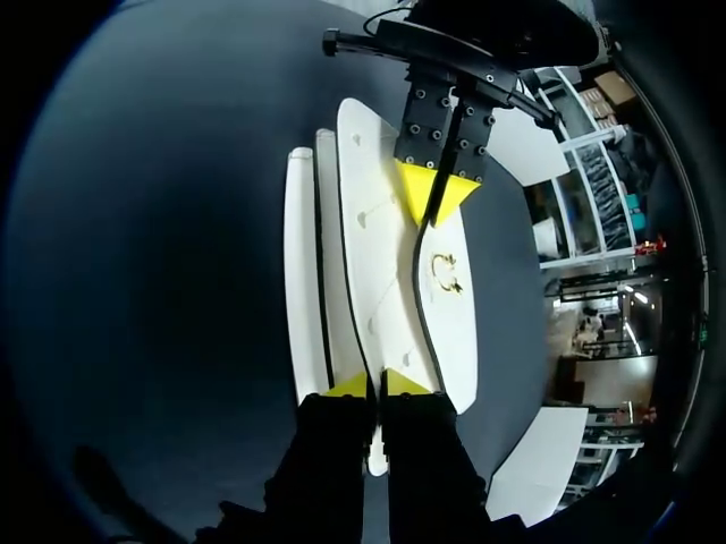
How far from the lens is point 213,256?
0.112m

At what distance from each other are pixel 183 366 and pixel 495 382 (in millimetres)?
345

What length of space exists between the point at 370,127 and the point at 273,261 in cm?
10.4

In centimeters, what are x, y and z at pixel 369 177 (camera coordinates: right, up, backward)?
(-0.4, 5.8, -12.5)

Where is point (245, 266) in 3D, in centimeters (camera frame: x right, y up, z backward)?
(-7.5, 0.9, -12.4)

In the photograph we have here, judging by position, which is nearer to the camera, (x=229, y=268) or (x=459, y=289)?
(x=229, y=268)

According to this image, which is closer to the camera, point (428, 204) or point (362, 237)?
point (362, 237)

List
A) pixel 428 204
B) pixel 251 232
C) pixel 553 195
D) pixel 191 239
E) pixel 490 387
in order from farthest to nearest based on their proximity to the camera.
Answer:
pixel 553 195 > pixel 490 387 > pixel 428 204 > pixel 251 232 > pixel 191 239

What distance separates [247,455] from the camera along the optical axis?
103 millimetres

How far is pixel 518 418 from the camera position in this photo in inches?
13.88

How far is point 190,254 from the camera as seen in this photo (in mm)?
103

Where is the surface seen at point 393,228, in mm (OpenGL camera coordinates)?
(10, 31, -135)

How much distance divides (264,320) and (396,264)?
0.082m

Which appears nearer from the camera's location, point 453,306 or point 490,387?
point 453,306

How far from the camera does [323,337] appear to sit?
13.7cm

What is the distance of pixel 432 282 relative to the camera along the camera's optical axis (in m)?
0.148

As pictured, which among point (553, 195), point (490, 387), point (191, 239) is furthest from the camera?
point (553, 195)

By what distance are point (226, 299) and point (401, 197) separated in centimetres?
12.2

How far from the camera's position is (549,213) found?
2.109 m

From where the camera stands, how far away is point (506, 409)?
31.1 centimetres

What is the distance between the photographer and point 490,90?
0.095 m

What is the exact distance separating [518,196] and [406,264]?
0.491 metres

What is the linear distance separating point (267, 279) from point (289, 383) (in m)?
0.064
